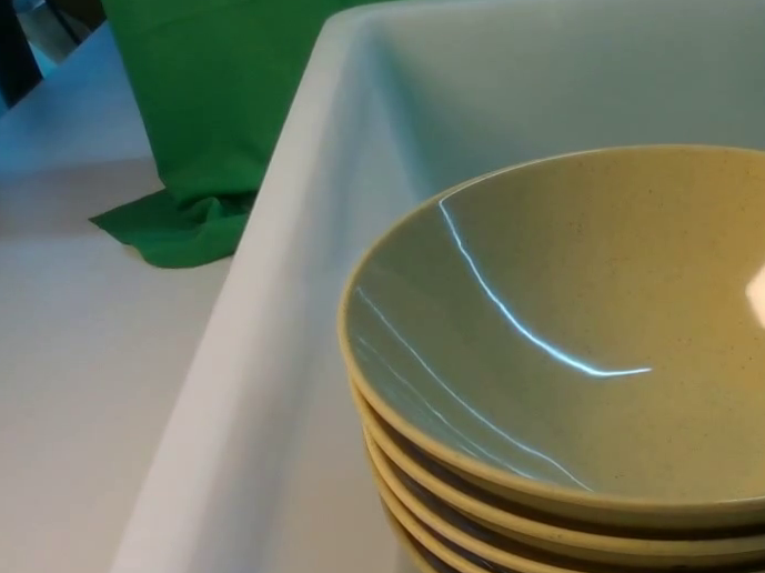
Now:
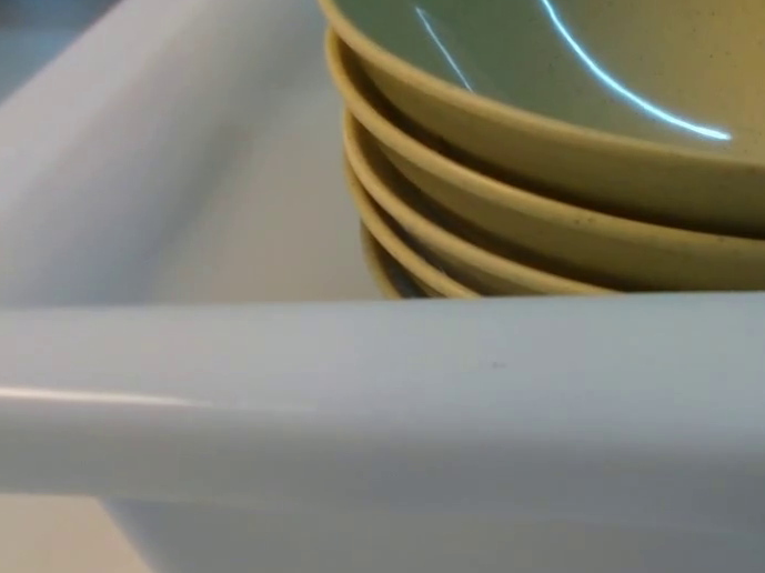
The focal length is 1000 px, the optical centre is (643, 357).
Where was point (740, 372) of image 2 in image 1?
out of view
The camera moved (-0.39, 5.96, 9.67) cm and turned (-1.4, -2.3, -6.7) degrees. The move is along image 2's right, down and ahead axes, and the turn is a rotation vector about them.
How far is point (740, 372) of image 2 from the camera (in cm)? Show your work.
Same point in image 1: out of view, so can't triangulate
Depth by eye ≈ 10.5 cm
